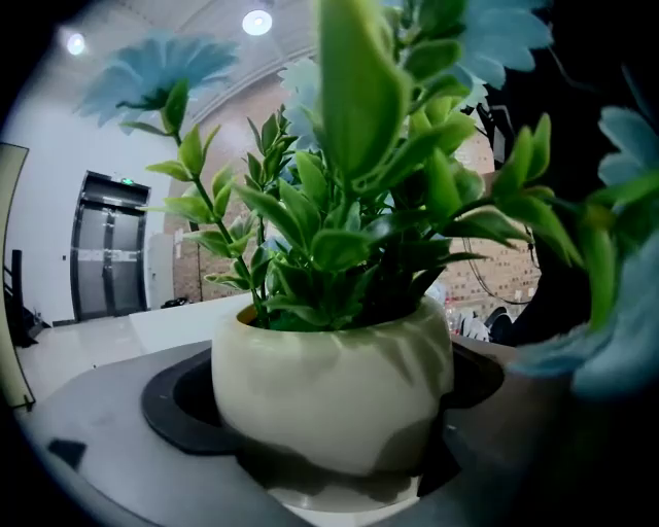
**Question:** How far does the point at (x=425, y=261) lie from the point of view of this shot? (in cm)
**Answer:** 10.9 centimetres

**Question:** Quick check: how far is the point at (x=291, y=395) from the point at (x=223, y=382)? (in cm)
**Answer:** 4.5 centimetres

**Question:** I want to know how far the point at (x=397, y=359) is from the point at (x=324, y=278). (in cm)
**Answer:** 6.4 centimetres

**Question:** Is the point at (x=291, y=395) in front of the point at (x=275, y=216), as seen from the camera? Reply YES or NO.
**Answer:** YES

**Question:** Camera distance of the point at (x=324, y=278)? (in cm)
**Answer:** 10.0 centimetres

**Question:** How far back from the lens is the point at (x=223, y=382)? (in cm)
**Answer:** 6.8 centimetres

